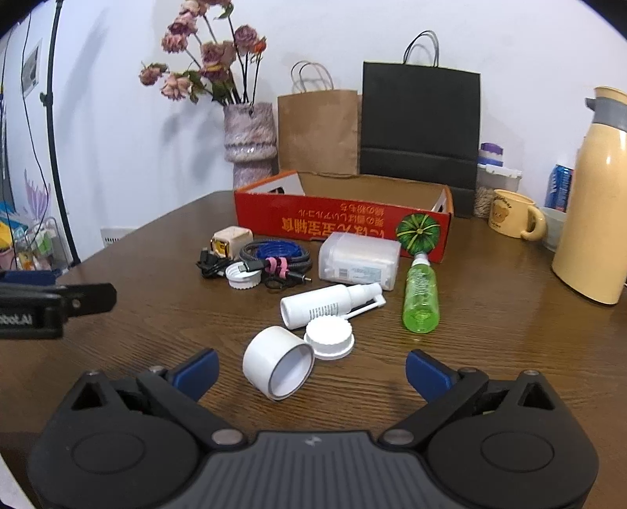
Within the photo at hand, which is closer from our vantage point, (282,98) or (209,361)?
(209,361)

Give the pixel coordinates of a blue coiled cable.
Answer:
[276, 255]

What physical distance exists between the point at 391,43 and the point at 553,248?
0.590 m

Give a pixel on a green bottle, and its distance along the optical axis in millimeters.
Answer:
(420,298), 245 millimeters

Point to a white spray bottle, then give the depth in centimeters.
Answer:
(327, 305), 25.3 centimeters

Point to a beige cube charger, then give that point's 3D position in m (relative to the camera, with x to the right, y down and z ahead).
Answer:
[231, 241], at (-0.108, -0.055, 0.369)

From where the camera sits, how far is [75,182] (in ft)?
3.370

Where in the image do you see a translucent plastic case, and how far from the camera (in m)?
(359, 260), 0.302 m

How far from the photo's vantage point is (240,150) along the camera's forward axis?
24.81 inches

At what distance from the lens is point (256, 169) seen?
0.673 m

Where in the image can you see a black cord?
(210,264)

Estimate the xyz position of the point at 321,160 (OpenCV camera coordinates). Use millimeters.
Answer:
(18, -289, 643)

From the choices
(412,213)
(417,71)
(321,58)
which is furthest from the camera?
(321,58)

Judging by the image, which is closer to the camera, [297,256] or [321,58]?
[297,256]

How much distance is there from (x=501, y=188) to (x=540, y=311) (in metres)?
0.374

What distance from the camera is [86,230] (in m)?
1.158

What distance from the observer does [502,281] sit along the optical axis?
0.326 meters

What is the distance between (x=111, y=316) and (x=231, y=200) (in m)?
0.482

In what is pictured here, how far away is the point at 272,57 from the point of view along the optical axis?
599mm

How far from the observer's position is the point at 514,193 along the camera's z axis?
1.639ft

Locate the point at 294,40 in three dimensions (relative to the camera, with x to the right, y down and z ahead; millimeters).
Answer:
(-52, -635, 561)

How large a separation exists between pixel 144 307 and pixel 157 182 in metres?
0.813

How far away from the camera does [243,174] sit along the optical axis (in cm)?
67.6
